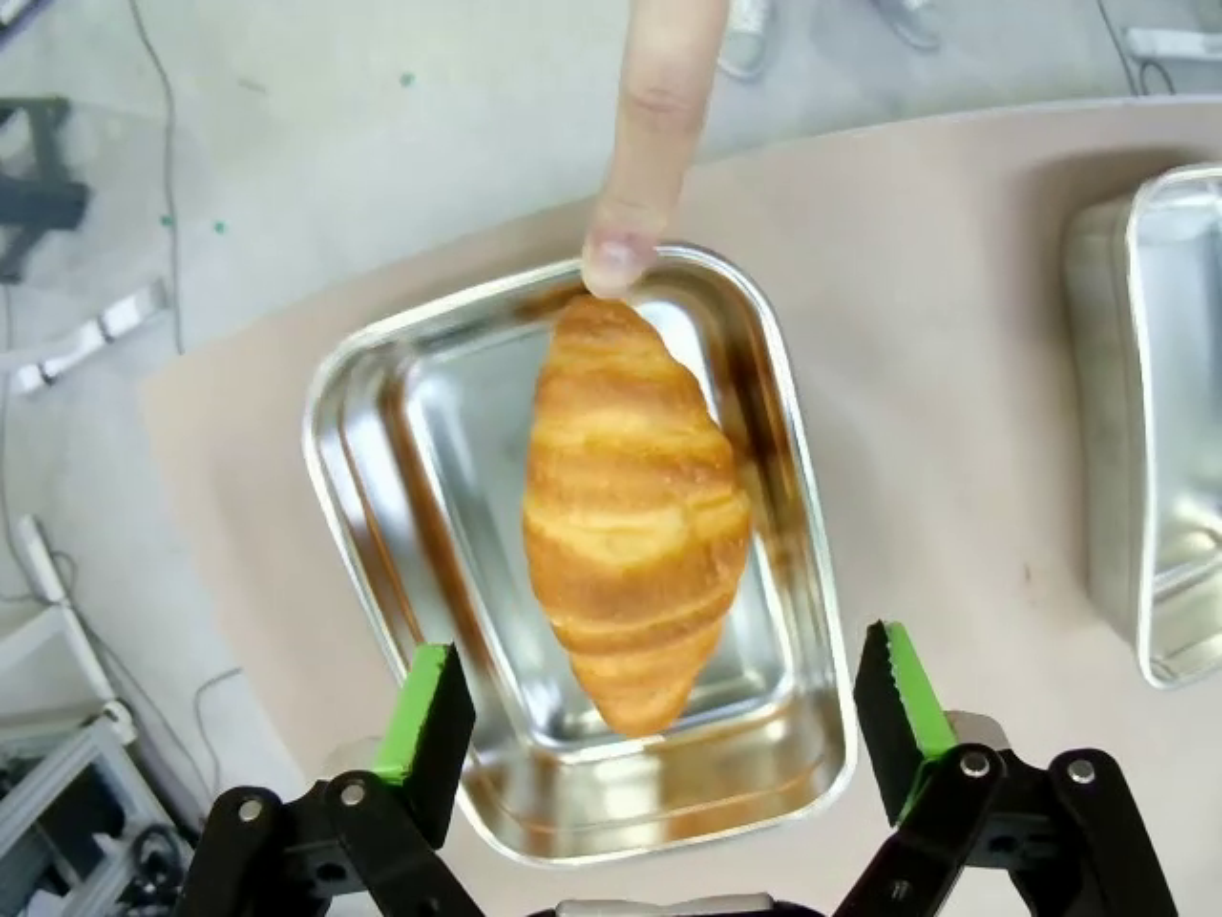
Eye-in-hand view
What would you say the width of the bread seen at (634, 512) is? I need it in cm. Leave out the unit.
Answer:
6.6
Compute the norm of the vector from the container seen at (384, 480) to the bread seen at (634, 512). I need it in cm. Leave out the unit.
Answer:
7.7
